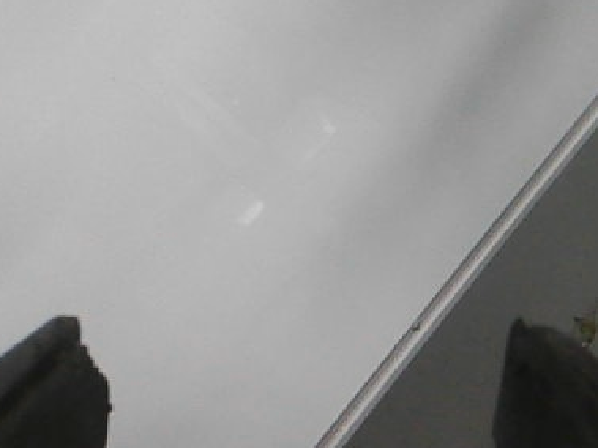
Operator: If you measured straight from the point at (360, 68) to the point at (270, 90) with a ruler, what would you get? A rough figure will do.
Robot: roughly 5 cm
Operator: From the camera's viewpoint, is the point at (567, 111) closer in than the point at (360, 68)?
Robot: no
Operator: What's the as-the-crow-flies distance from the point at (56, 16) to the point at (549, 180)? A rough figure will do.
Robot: Looks like 31 cm.
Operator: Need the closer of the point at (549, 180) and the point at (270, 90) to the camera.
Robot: The nearer one is the point at (270, 90).
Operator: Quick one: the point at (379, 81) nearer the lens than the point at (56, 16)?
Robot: no
